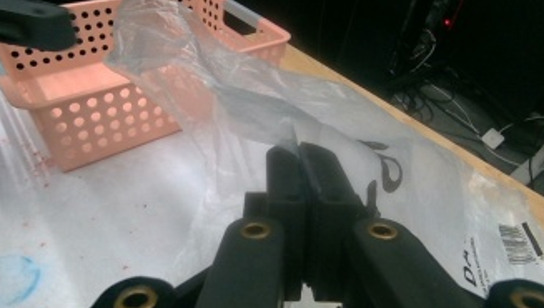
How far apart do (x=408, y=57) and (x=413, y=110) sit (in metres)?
0.265

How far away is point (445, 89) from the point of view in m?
1.907

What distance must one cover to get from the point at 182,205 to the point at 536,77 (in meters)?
1.626

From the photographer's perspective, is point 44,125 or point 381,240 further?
point 44,125

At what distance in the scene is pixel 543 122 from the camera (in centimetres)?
143.3

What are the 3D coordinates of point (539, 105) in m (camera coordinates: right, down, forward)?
(1.068, -0.192, 1.445)

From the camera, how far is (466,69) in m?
1.789

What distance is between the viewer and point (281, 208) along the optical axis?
0.079 metres

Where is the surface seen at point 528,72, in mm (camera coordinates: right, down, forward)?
(1041, -331, 1476)

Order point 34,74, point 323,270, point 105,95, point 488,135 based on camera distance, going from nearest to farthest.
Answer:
1. point 323,270
2. point 105,95
3. point 34,74
4. point 488,135

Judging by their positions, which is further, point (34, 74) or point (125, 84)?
point (34, 74)

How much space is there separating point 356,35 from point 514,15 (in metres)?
0.703

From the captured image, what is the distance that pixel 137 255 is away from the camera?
28.7cm

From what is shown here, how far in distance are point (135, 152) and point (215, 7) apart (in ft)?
0.852

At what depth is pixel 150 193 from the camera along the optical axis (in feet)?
1.103

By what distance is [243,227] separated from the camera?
0.240 feet

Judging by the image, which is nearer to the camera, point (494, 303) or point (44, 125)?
point (494, 303)

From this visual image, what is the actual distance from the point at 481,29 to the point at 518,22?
0.186m

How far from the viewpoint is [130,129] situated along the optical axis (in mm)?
362

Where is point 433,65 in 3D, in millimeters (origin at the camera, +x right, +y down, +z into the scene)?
(828, -452, 1869)

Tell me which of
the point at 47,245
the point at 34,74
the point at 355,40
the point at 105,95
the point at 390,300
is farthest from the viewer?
the point at 355,40

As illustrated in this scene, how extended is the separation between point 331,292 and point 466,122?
186.9cm

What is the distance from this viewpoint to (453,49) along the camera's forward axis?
1.857 m
